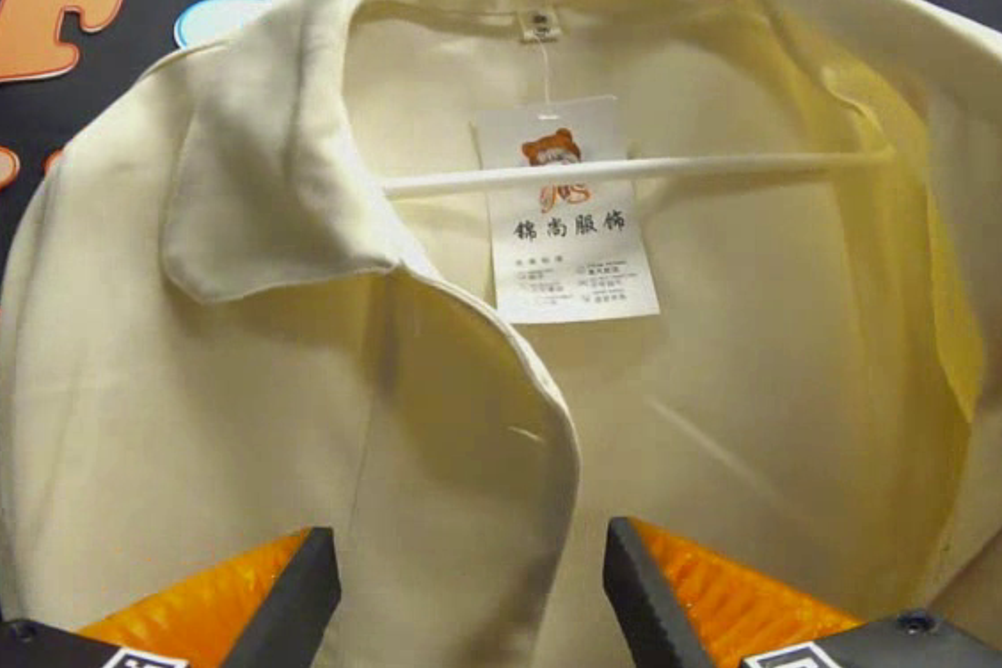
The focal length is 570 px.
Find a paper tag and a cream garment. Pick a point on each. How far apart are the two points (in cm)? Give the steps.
Paper tag: pixel (562, 224), depth ≈ 19.6 cm
Cream garment: pixel (269, 379), depth ≈ 17.9 cm
Gap across the image ≈ 11.6 cm
Depth gap = 19.6 - 17.9 = 1.7 cm
Straight-line distance = sqrt(gap across the image^2 + depth gap^2) = sqrt(11.6^2 + 1.7^2) = 11.7 cm
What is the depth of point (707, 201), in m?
0.20
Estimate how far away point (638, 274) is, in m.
0.19
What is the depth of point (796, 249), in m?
0.19
